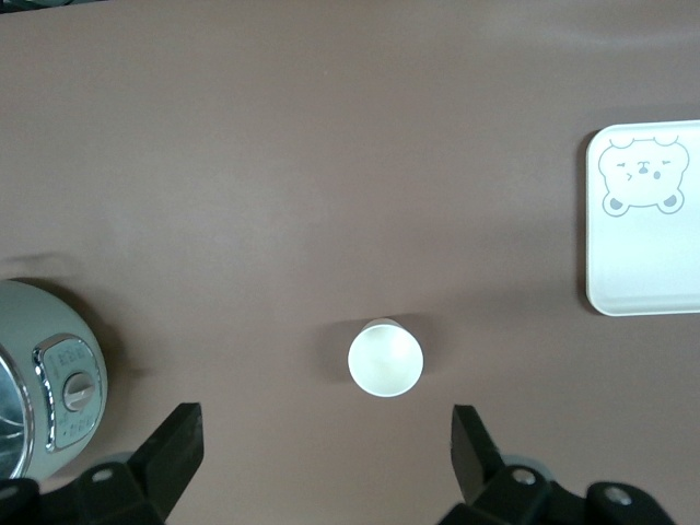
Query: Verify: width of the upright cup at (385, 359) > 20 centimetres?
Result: no
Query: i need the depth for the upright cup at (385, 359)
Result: 44.9 centimetres
